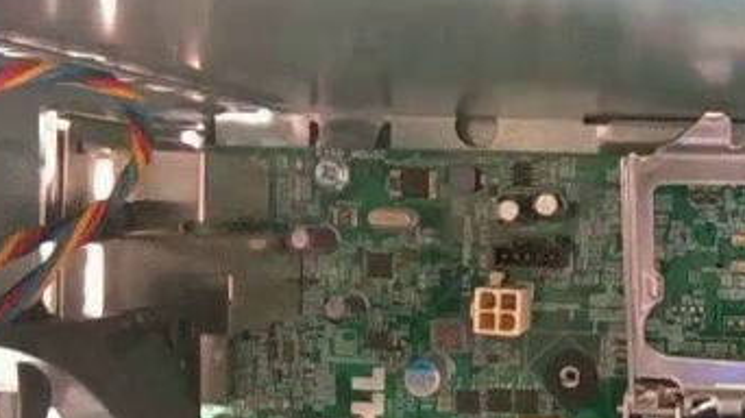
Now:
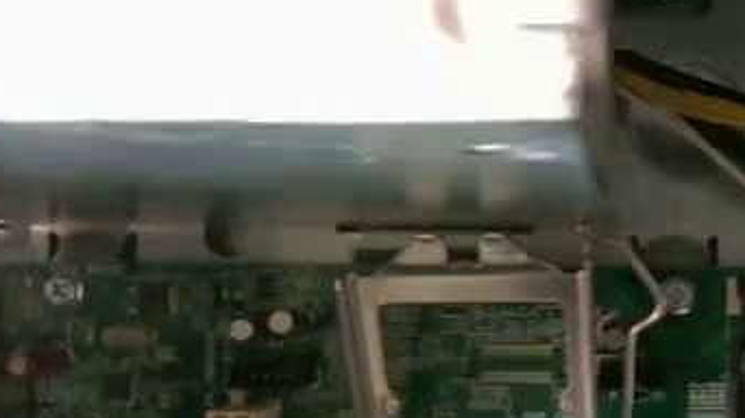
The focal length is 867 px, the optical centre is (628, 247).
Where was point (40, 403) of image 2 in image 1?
[309, 280]
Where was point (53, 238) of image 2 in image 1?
[313, 126]
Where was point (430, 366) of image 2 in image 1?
[681, 255]
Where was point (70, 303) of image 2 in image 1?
[336, 186]
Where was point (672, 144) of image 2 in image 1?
out of view
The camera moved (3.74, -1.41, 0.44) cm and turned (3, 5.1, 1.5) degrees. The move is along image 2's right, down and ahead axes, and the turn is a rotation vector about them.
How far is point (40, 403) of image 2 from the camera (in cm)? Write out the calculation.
Match in image 1: (309, 280)
Lens distortion: too large to triangulate
Depth by eye ≈ 18.5 cm
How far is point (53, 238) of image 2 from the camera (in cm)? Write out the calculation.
Match in image 1: (313, 126)
Lens distortion: too large to triangulate
Depth by eye ≈ 19.6 cm
